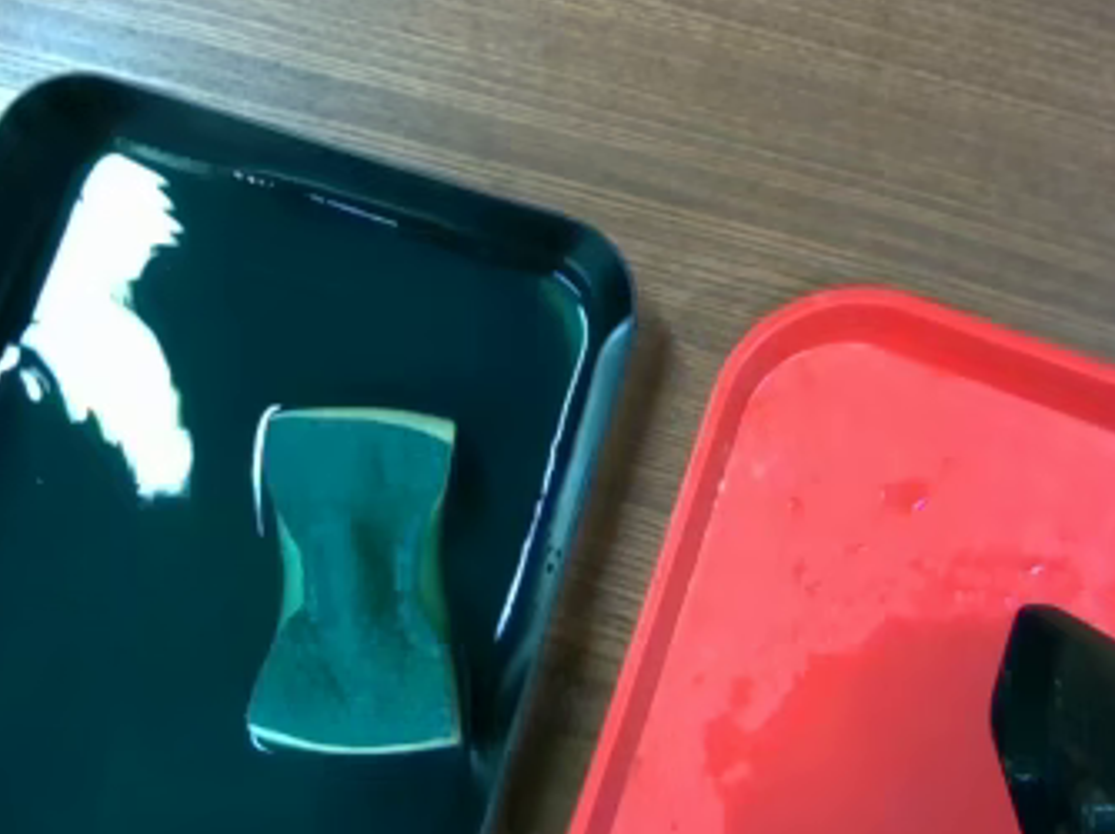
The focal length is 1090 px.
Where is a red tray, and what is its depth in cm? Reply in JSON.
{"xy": [943, 472], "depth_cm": 32.0}
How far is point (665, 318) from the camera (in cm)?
33.3
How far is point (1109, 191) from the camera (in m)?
0.342
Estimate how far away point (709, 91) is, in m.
0.349
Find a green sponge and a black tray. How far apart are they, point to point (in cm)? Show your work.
Green sponge: pixel (358, 682), depth ~ 27.9 cm
Black tray: pixel (358, 285), depth ~ 33.1 cm
Difference in the image plane ~ 10.2 cm
Depth difference = 33.1 - 27.9 = 5.2 cm
Straight-line distance = sqrt(difference in the image plane**2 + depth difference**2) = sqrt(10.2**2 + 5.2**2) = 11.4 cm
